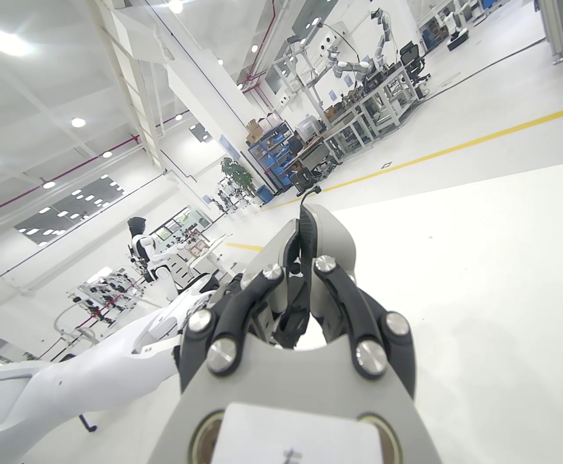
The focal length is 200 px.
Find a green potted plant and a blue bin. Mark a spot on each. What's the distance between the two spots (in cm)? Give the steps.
Green potted plant: at (227, 166), depth ≈ 546.1 cm
Blue bin: at (262, 192), depth ≈ 530.8 cm
Gap in the image plane ≈ 126.4 cm
Depth gap = 546.1 - 530.8 = 15.3 cm
Total distance = sqrt(gap in the image plane^2 + depth gap^2) = sqrt(126.4^2 + 15.3^2) = 127.3 cm
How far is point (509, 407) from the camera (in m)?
0.192
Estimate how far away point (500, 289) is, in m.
0.273
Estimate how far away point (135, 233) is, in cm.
238.4
